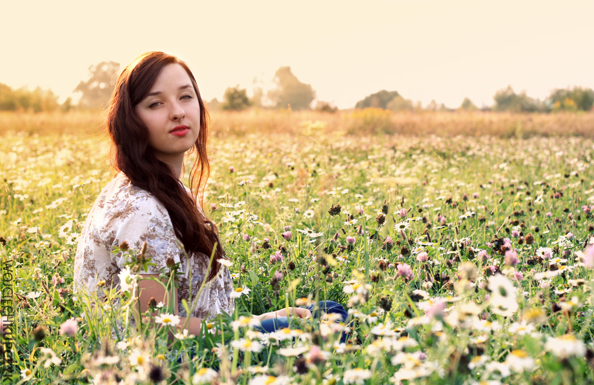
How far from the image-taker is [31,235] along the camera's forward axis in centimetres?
368

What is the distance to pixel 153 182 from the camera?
1.82 meters

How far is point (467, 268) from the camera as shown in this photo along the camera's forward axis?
1.04m

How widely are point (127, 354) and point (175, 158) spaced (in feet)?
3.28

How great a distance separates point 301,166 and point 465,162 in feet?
10.0

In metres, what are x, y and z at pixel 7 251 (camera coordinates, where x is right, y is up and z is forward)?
(-1.81, -0.37, 3.00)

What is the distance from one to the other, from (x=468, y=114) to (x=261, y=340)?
645 inches

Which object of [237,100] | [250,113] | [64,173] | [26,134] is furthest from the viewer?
[237,100]

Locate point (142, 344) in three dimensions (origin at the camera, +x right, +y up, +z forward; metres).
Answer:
(-0.40, -0.40, 1.26)

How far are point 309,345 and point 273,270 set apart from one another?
110 centimetres

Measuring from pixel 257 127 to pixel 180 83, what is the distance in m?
11.4

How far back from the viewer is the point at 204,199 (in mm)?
2887

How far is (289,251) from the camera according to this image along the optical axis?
8.46ft

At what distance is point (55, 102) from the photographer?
28.6 m

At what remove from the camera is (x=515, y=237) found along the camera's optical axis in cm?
287

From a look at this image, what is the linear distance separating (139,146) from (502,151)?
7327 millimetres

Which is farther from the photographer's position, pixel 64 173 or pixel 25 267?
pixel 64 173

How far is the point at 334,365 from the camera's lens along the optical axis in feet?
4.36

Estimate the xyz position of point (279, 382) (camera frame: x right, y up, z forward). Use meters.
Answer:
(-0.04, -0.40, 1.00)

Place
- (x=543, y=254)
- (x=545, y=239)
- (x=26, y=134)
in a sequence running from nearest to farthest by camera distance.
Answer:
(x=543, y=254) → (x=545, y=239) → (x=26, y=134)

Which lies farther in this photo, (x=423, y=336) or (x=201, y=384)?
(x=423, y=336)

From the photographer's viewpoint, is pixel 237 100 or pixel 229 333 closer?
pixel 229 333

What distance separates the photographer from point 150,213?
5.56 ft
